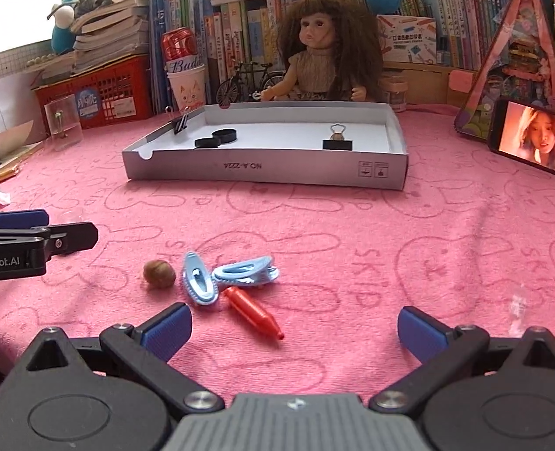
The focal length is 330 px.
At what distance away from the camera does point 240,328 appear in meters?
0.17

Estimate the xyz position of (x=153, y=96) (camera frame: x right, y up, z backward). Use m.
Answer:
(-0.284, 0.292, -0.666)

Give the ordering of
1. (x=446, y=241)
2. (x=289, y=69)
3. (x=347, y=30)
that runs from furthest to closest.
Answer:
(x=289, y=69) → (x=347, y=30) → (x=446, y=241)

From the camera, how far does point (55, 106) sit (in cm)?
51.7

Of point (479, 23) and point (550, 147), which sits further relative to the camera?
point (479, 23)

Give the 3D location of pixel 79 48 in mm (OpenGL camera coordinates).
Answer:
(-477, 418, -586)

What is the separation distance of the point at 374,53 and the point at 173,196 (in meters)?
0.40

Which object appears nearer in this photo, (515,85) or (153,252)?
(153,252)

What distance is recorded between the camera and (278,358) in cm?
14.9

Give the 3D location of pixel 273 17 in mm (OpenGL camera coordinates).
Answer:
(-15, 426, -573)

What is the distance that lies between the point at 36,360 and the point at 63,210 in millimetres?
303

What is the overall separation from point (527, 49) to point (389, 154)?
0.30 metres

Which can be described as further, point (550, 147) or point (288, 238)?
point (550, 147)

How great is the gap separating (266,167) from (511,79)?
36.8cm

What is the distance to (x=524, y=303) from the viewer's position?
15.2 centimetres

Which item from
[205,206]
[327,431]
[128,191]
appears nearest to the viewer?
[327,431]

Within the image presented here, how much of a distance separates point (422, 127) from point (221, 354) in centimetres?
45.2

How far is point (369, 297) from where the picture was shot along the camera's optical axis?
0.581ft

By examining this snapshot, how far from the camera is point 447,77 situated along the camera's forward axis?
0.52 meters

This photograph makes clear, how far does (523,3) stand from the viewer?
25.8 cm

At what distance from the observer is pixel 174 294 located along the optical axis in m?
0.19

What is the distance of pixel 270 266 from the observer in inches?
8.24

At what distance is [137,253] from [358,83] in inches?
17.30
